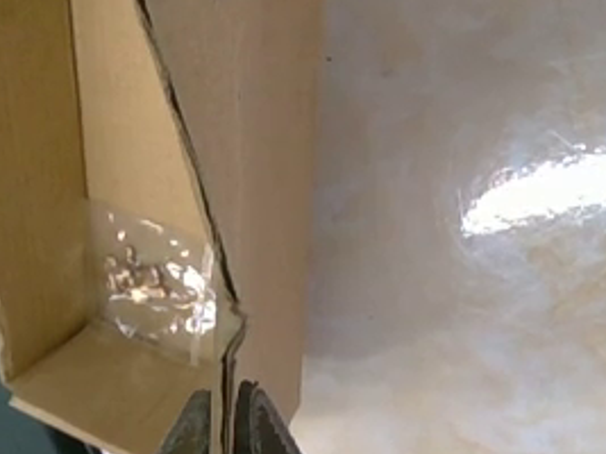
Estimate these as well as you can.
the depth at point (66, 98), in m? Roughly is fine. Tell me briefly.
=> 0.30 metres, roughly.
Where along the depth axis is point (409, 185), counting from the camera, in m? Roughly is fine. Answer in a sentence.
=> The camera is 0.30 metres from point (409, 185).
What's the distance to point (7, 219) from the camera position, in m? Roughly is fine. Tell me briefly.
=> About 0.29 metres.
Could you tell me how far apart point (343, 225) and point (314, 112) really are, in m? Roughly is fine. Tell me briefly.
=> 0.04 metres or so.
